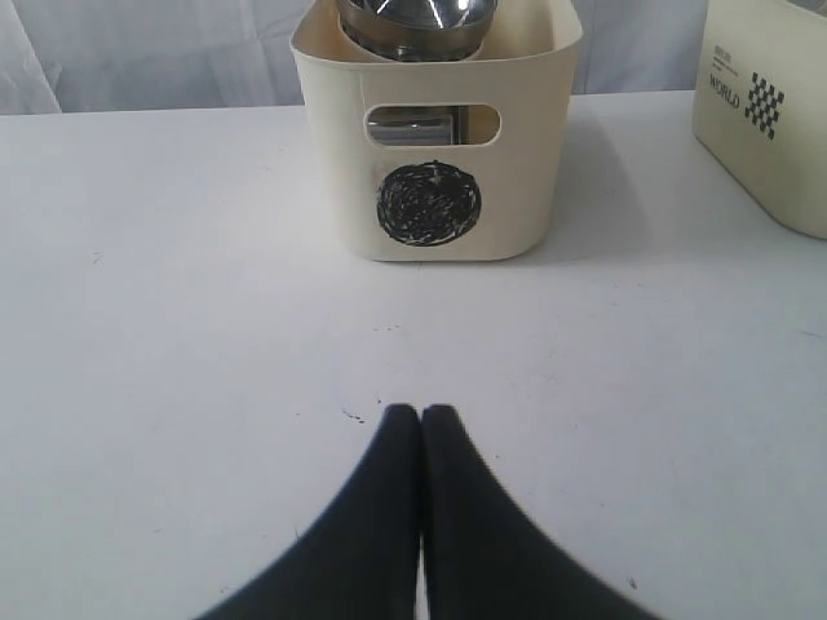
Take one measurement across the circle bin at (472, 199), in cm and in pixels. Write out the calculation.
Actual size ≈ 15.7 cm
Opposite edges: (312, 130), (564, 130)
Size in the image = 564 − 312 = 252 px
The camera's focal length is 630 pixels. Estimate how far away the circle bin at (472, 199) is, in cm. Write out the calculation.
Depth = focal length × actual size / size in the image = 630 × 15.7 / 252 = 39.2 cm
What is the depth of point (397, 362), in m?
0.36
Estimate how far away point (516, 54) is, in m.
0.56
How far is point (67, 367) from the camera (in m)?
0.37
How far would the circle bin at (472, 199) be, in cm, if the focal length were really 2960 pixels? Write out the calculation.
Depth = focal length × actual size / size in the image = 2960 × 15.7 / 252 = 184.4 cm
